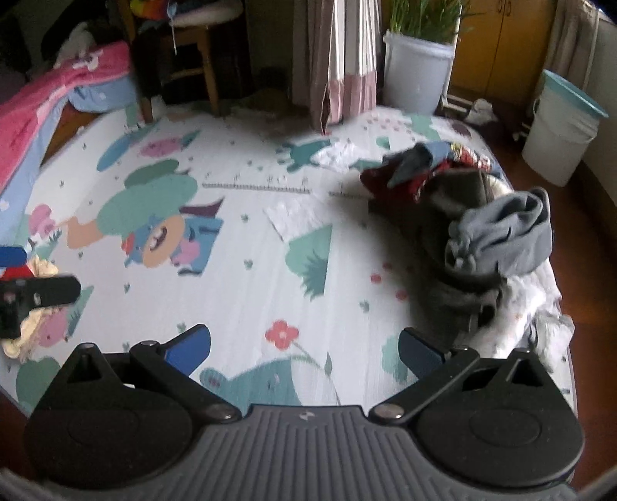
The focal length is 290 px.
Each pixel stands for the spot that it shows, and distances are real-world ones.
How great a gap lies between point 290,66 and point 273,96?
11.56 inches

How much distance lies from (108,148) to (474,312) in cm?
136.2

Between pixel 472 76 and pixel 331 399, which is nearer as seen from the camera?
pixel 331 399

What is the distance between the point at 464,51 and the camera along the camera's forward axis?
1039 millimetres

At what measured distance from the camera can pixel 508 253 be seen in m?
0.43

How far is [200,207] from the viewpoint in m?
0.73

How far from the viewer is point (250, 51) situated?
1.20 metres

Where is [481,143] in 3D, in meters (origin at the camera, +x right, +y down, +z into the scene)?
(0.770, -0.514, 1.003)

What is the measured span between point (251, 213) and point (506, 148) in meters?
1.21

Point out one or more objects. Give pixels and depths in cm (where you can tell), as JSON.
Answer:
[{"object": "grey-blue garment", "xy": [504, 239], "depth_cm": 43.7}, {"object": "white planter", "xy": [416, 73], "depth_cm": 98.1}, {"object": "cartoon-print play mat", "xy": [250, 250], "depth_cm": 64.0}, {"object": "white bucket", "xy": [563, 134]}, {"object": "wooden chair", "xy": [205, 56], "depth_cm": 87.4}, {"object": "curtain", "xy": [339, 58], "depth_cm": 68.8}]

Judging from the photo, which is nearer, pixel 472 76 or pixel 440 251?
pixel 440 251

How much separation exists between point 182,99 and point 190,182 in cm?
80.6

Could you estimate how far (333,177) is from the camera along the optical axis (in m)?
0.81

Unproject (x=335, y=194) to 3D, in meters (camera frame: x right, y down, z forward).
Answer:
(0.081, -0.180, 0.756)

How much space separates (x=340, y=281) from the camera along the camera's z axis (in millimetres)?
591

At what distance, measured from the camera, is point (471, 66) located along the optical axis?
1.10 meters

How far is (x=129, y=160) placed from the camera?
0.92 metres

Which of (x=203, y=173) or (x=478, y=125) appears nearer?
(x=203, y=173)
